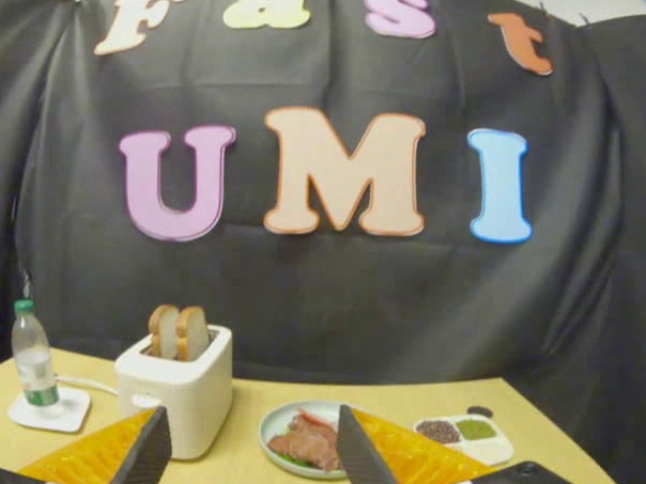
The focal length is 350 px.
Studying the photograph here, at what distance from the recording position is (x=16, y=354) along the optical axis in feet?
1.152

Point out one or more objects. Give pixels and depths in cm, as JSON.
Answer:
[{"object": "bottle", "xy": [34, 362], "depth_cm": 36.3}, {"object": "toaster", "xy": [174, 394], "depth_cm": 35.6}]

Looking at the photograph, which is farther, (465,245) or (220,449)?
(465,245)

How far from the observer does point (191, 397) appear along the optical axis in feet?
1.200

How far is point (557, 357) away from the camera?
2.266ft

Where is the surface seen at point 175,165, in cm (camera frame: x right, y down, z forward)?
(-30.9, -19.8, 69.4)

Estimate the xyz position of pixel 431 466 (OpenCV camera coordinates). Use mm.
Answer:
(37, 76, 82)

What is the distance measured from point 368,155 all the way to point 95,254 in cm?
66.9

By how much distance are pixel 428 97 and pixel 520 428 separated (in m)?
0.783

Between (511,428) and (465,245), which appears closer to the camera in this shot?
(511,428)

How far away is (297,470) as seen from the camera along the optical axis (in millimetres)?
357

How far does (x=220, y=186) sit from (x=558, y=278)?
0.807 metres

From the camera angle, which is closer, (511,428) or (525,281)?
(511,428)

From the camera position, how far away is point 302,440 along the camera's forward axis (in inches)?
16.08

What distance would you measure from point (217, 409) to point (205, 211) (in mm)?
454

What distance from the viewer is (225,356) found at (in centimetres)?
47.2

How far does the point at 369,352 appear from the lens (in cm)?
72.8

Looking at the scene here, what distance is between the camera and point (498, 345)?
2.325 feet
